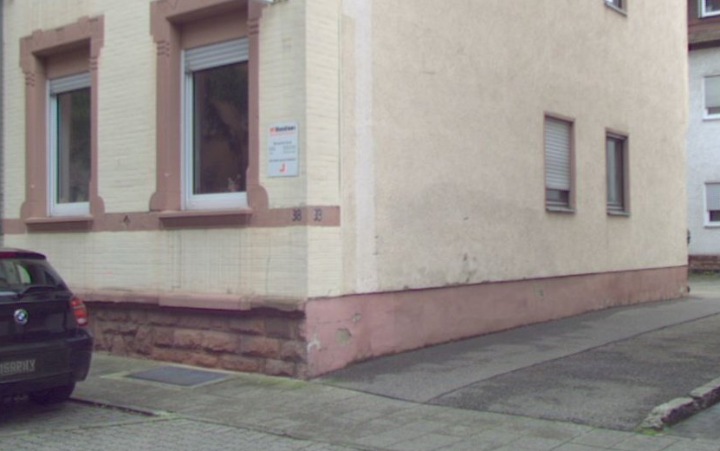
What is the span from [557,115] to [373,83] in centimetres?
452

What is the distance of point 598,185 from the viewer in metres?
13.6

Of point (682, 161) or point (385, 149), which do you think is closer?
point (385, 149)

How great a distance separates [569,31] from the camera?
12.8 m

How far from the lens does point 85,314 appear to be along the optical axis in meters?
7.34

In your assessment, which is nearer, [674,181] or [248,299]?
[248,299]

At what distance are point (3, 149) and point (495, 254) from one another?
6.51 metres

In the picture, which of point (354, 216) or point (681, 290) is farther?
point (681, 290)

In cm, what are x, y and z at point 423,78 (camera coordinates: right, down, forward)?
(70, -159, 962)

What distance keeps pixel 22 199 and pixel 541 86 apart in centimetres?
709

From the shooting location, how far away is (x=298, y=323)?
810cm

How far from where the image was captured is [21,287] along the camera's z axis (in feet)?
22.2

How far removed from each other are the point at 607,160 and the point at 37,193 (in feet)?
28.4

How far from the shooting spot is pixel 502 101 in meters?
11.1

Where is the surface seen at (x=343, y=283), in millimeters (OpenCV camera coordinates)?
(-159, 548, 8436)

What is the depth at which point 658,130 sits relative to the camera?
52.0ft

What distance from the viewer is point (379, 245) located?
8883mm

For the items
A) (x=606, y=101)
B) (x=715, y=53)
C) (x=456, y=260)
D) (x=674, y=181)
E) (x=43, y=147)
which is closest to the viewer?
(x=456, y=260)

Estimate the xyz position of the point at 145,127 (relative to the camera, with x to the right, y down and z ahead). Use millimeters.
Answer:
(-2346, -1052, 9448)

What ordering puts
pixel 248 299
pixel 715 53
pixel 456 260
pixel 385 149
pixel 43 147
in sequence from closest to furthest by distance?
pixel 248 299
pixel 385 149
pixel 456 260
pixel 43 147
pixel 715 53

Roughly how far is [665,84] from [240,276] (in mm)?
10802

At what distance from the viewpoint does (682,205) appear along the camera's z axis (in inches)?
664

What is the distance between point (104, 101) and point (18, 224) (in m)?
2.27
